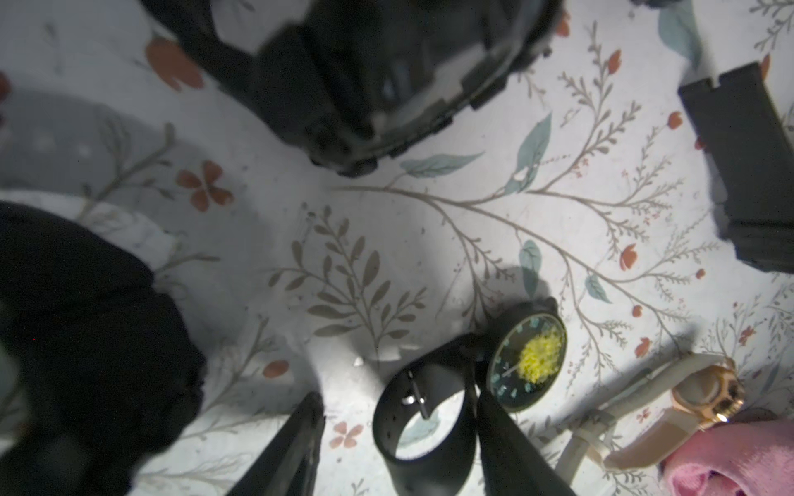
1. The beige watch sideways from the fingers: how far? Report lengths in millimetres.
right by 164 millimeters
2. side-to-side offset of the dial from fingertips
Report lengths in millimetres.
right by 51 millimeters
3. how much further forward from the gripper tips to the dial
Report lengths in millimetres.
15 millimeters
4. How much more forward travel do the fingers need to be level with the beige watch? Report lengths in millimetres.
40 millimeters
